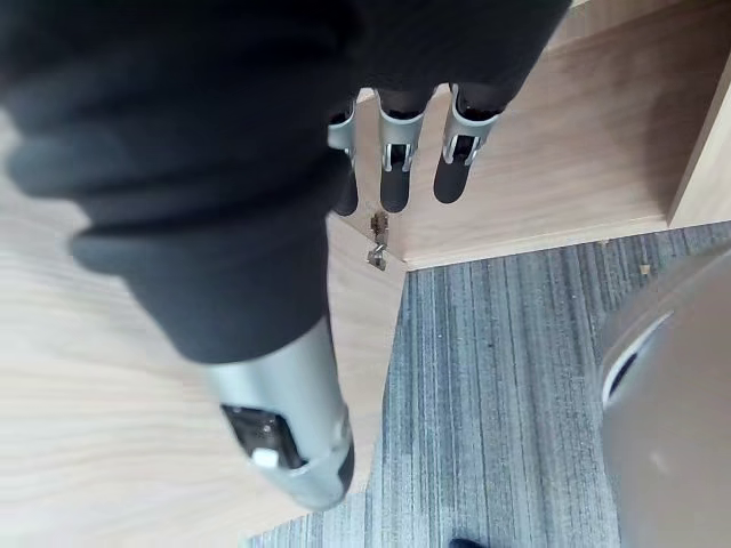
Q1. Tell which is farther away: the surface at (251, 507) or the surface at (620, 446).
A) the surface at (620, 446)
B) the surface at (251, 507)
A1. B

Q2. is the surface at (368, 250) behind the surface at (396, 430) depth-wise
A) Yes
B) No
A2. B

Q3. How far do you reckon the surface at (722, 434) is from the surface at (368, 250)?
A) 27.1cm
B) 50.8cm
C) 95.2cm
A3. B

Q4. how far is the surface at (488, 383) from the surface at (396, 430) in real life
A) 20.0cm
B) 11.0cm
C) 66.1cm
D) 36.4cm
A4. A

Q5. I need to know: is the surface at (178, 369) over 52cm from the camera?
A) No
B) Yes
A5. A

